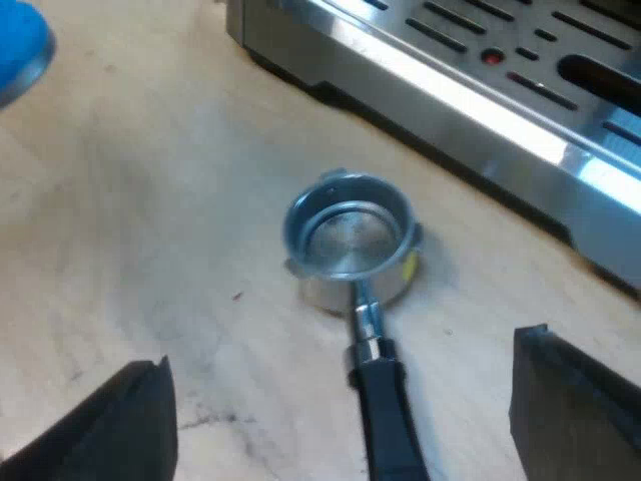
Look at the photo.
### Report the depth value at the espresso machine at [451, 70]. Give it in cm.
28.9 centimeters

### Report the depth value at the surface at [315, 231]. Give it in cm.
29.4 centimeters

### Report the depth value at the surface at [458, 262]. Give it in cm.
30.2 centimeters

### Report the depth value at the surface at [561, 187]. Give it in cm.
26.7 centimeters

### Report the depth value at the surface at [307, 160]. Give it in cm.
34.0 centimeters

